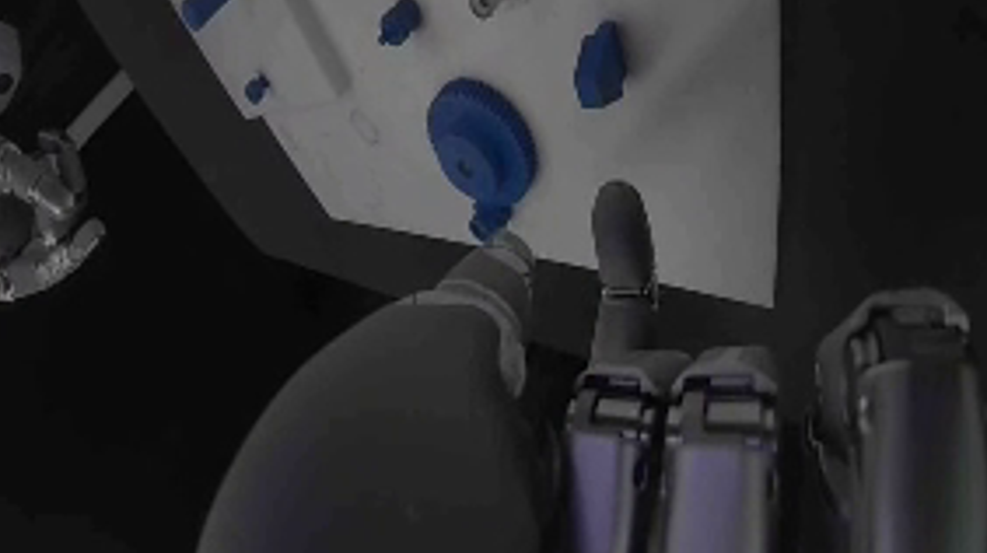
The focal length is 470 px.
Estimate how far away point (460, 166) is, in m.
0.234
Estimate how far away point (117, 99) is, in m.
0.971
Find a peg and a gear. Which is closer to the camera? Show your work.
Peg: pixel (600, 71), depth ≈ 15.2 cm
Gear: pixel (481, 134), depth ≈ 21.8 cm
Compare the depths: 15.2 < 21.8
Closer to the camera: peg
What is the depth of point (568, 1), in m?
0.162
